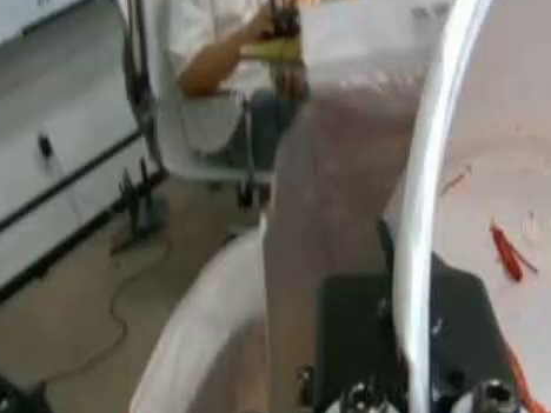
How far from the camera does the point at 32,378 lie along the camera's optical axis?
92.53 inches

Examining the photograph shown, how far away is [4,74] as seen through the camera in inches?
106.30

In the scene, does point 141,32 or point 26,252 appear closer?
point 141,32

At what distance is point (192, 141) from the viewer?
6.706ft

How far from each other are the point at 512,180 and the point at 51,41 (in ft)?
9.586

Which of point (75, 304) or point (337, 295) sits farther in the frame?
point (75, 304)

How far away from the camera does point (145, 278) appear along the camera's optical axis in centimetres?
271.4

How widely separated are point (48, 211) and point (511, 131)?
2.915 m

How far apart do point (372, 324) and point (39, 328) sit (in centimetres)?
273.2

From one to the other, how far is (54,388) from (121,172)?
3.612 ft

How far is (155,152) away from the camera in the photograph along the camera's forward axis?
2112 millimetres

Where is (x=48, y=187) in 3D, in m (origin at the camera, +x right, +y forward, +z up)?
(-1.077, 2.883, 0.061)

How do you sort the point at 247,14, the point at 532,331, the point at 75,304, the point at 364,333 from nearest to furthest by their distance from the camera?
1. the point at 364,333
2. the point at 532,331
3. the point at 247,14
4. the point at 75,304

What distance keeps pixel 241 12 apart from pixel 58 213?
1.510 metres

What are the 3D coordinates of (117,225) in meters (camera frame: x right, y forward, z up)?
(-0.834, 3.161, -0.082)

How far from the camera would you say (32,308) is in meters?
2.740

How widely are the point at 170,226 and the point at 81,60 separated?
73.6cm

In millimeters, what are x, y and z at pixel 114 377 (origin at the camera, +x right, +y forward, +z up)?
(-606, 2223, -492)

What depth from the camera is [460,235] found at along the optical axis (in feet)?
0.635

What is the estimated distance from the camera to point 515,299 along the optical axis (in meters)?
0.191

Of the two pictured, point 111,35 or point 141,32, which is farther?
point 111,35

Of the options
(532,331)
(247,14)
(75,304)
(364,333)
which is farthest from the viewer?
(75,304)

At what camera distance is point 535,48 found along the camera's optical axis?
190mm
